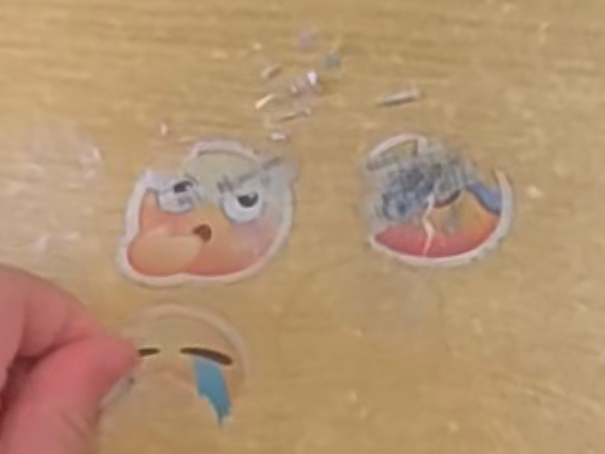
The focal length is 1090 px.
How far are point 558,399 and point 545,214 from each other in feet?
0.173

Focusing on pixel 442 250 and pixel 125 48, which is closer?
pixel 442 250

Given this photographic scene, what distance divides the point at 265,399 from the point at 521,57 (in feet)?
0.410

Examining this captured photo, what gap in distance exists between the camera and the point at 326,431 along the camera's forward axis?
0.288 meters

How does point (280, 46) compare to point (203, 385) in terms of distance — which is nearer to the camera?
point (203, 385)

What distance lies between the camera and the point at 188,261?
0.312 meters

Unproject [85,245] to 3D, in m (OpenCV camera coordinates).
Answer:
(-0.060, 0.005, 0.318)

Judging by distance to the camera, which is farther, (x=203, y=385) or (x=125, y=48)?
(x=125, y=48)

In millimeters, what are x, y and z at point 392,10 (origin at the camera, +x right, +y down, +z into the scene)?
(28, -66, 333)

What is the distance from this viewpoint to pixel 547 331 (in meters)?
0.290

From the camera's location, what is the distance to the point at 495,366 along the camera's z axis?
288 millimetres

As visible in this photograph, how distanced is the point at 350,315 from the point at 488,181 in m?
0.055

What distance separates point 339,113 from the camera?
32.3 centimetres

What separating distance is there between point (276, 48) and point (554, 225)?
10.0 centimetres

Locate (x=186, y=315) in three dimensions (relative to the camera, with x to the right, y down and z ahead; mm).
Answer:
(-31, 24, 306)

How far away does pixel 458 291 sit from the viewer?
0.973ft

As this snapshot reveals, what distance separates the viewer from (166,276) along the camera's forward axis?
31.1 centimetres

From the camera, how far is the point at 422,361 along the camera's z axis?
29.1 cm

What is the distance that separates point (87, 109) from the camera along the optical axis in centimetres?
33.4

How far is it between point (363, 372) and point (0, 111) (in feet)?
0.444

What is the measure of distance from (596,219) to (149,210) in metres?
0.127
